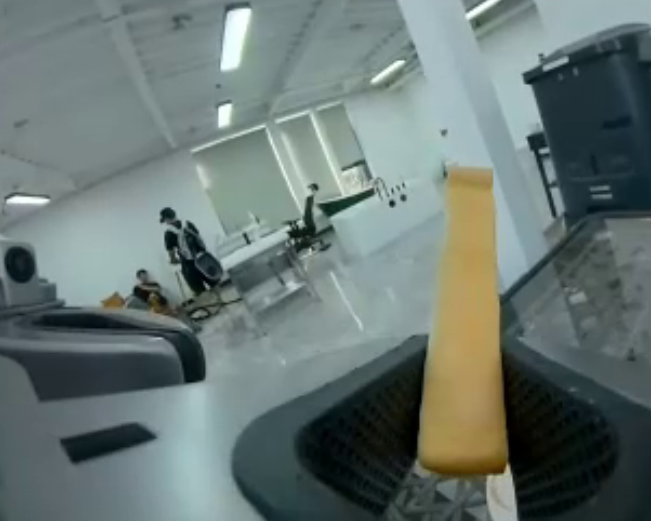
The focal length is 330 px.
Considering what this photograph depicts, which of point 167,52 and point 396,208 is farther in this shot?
point 396,208

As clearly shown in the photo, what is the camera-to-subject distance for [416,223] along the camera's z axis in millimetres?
4493

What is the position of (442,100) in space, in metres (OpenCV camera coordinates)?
(0.540, -0.790, 1.418)

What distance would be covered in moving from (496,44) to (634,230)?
17.185 feet

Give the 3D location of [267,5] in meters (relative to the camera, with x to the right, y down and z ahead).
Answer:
(-0.727, -2.244, 2.589)

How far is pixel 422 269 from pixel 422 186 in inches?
73.02

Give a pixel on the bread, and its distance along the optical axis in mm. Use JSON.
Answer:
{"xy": [466, 321], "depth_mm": 95}

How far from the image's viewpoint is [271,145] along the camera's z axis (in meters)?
5.744

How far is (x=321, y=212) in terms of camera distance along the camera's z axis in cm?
608.3

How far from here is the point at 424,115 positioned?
496.3 cm

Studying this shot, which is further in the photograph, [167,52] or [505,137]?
[167,52]

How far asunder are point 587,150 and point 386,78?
14.507 ft

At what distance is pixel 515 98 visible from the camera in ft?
13.297

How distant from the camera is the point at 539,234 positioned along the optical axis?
1.466m

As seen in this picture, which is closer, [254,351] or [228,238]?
[254,351]

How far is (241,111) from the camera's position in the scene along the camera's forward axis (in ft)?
17.265

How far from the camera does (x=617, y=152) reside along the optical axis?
33.05 inches

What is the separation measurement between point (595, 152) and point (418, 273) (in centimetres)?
220.6
